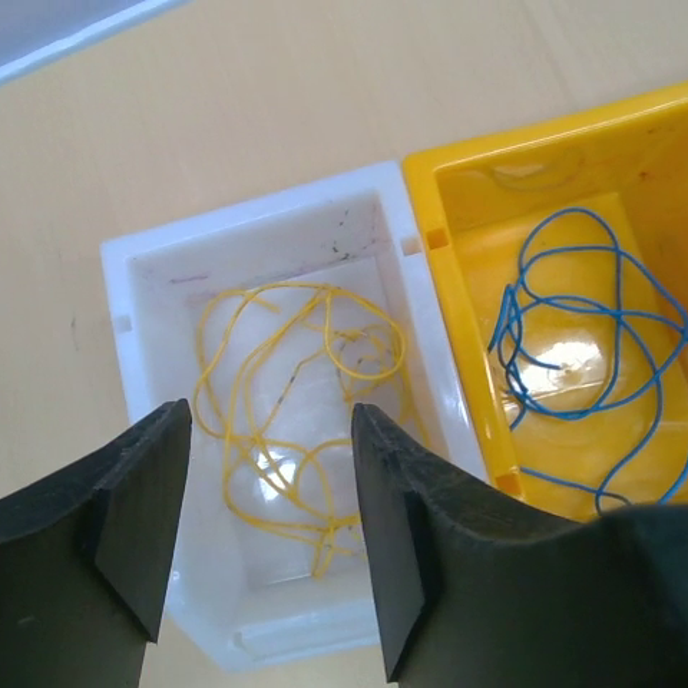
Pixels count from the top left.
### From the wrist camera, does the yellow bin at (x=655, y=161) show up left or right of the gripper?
Right

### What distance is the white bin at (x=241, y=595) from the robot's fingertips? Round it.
0.15 m

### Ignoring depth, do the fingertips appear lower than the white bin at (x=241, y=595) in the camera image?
No

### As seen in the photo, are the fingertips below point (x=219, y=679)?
No

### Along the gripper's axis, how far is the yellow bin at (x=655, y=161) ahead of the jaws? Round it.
0.12 m

